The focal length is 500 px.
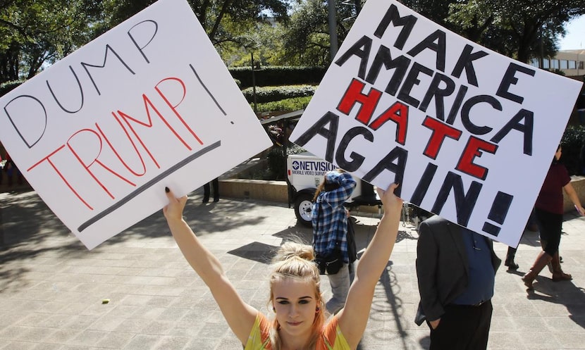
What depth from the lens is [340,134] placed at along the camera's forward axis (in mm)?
2246

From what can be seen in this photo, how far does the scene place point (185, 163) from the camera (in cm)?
226

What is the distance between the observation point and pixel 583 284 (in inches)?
229

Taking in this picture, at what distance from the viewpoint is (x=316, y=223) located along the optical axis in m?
4.73

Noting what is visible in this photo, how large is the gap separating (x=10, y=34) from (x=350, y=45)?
17537mm

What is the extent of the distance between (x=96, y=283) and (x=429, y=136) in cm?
584

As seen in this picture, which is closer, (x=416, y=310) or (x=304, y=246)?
(x=304, y=246)

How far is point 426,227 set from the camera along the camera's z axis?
10.7 ft

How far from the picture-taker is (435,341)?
3.30 m

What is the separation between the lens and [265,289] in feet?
20.2

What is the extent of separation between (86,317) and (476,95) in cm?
509

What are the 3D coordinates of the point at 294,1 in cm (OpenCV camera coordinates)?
(9, -858, 2442)

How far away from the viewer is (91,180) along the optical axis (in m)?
2.25

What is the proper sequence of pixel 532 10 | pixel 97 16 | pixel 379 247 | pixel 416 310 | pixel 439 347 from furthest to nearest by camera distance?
pixel 97 16, pixel 532 10, pixel 416 310, pixel 439 347, pixel 379 247

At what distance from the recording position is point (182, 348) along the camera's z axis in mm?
4824

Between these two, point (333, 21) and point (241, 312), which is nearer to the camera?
point (241, 312)

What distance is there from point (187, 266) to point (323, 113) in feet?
17.7

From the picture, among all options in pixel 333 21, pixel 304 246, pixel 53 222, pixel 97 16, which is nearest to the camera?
pixel 304 246

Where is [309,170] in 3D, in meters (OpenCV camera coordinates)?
(0.30, -0.08, 9.12)

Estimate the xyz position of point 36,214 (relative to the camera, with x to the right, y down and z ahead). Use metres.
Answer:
(-5.97, 0.92, 11.55)

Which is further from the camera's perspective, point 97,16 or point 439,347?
point 97,16

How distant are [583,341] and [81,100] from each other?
4.66 m

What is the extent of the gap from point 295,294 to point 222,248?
20.5ft
